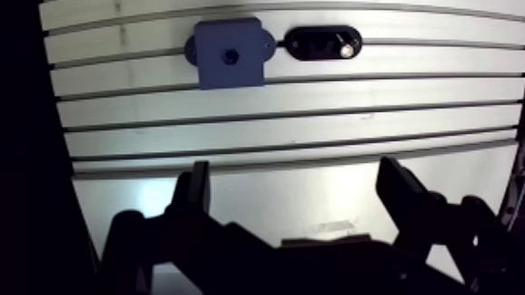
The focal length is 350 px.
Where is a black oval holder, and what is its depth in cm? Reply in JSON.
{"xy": [309, 43], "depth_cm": 43.8}
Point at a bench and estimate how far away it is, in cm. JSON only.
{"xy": [305, 126], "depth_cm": 49.4}
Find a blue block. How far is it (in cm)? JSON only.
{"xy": [228, 52], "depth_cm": 39.1}
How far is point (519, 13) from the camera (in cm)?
41.9
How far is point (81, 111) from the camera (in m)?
0.482
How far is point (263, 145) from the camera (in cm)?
50.8
